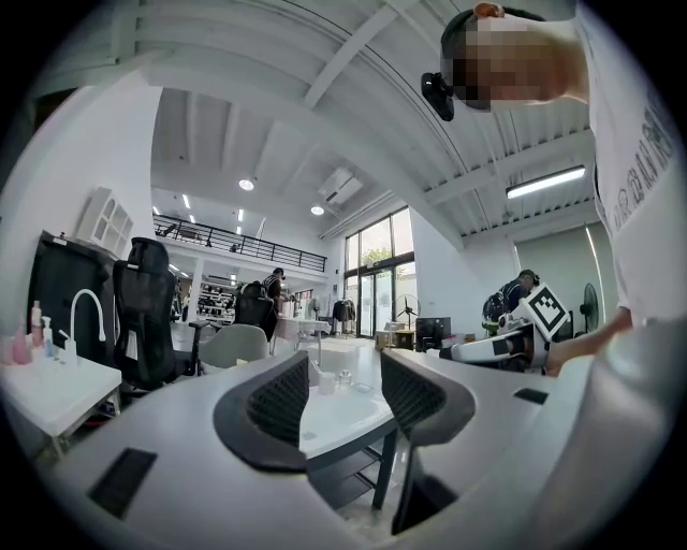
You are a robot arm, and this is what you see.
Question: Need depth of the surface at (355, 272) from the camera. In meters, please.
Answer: The depth is 6.20 m.

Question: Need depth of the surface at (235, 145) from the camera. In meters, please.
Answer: The depth is 3.98 m.

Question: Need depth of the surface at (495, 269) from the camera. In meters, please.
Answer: The depth is 2.60 m.

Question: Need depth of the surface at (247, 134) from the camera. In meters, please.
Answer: The depth is 3.71 m.

